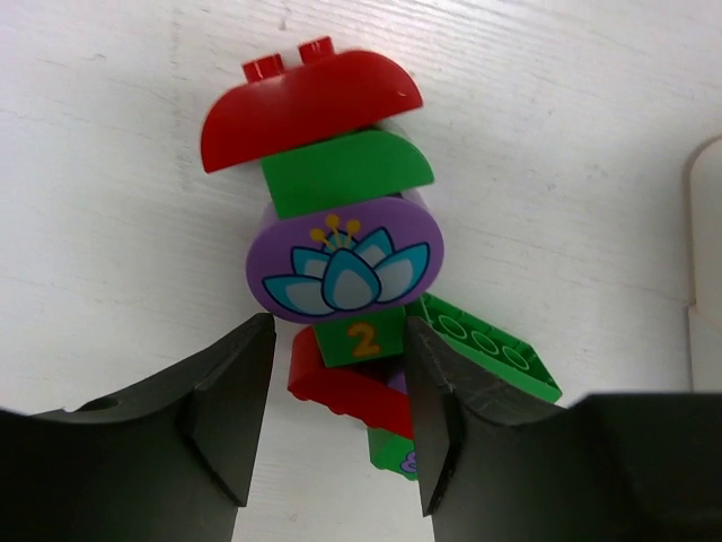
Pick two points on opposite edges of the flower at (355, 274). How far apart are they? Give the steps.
Actual span ~ 4.0 cm
Opposite edges: (291, 258), (412, 289)
Apparent span = sqrt((412 - 291)**2 + (289 - 258)**2) = 125 px
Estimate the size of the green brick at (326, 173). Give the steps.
Actual span ~ 4.4 cm
Opposite edges: (269, 187), (419, 152)
Apparent span = sqrt((419 - 269)**2 + (187 - 152)**2) = 154 px
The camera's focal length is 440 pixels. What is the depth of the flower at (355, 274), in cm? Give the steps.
Distance = focal length * actual span / apparent span = 440 * 4.0 / 125 = 14.1 cm
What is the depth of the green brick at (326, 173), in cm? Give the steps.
Distance = focal length * actual span / apparent span = 440 * 4.4 / 154 = 12.6 cm
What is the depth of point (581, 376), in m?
0.208
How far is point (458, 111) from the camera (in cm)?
15.0
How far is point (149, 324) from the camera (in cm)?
18.4
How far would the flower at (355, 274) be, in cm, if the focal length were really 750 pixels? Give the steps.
Distance = focal length * actual span / apparent span = 750 * 4.0 / 125 = 24.0 cm
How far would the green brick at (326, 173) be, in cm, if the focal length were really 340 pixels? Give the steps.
Distance = focal length * actual span / apparent span = 340 * 4.4 / 154 = 9.7 cm
